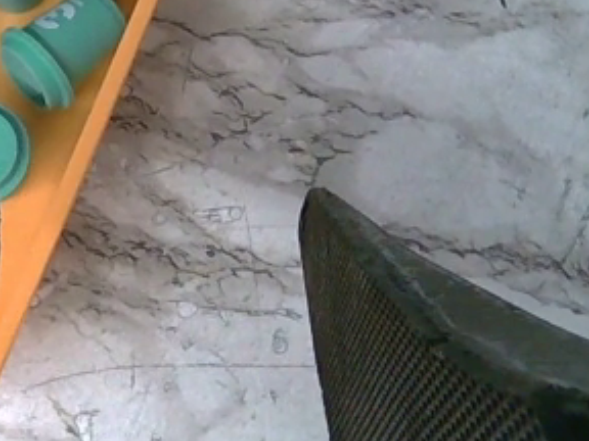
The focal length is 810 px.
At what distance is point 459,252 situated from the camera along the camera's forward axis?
322mm

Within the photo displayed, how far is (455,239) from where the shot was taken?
323 millimetres

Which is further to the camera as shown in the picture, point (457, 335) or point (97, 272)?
point (97, 272)

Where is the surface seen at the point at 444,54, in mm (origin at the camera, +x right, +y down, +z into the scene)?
(60, -67, 331)

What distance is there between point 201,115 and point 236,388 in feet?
0.340

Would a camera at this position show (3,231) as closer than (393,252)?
No

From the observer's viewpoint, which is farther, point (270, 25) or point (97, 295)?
point (270, 25)

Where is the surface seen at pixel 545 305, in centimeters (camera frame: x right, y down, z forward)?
(9.2, 3.1, 32.5)

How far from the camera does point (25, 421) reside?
0.289m

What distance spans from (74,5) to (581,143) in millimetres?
205

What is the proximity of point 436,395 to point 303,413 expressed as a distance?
0.232 metres

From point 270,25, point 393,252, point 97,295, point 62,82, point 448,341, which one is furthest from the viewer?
point 270,25

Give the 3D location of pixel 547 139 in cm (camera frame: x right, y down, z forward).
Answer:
(9.8, -3.3, 33.4)

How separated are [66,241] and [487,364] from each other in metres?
0.244

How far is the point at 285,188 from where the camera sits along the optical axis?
1.031ft

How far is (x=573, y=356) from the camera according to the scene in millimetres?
82

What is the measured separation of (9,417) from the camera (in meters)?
0.288

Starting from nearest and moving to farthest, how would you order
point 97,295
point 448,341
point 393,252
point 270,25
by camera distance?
point 448,341, point 393,252, point 97,295, point 270,25

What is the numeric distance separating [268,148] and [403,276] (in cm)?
21.5

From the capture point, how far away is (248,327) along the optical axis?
0.306 meters

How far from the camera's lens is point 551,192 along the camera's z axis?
331mm

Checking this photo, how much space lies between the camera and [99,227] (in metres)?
0.301

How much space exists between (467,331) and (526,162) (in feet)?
0.838
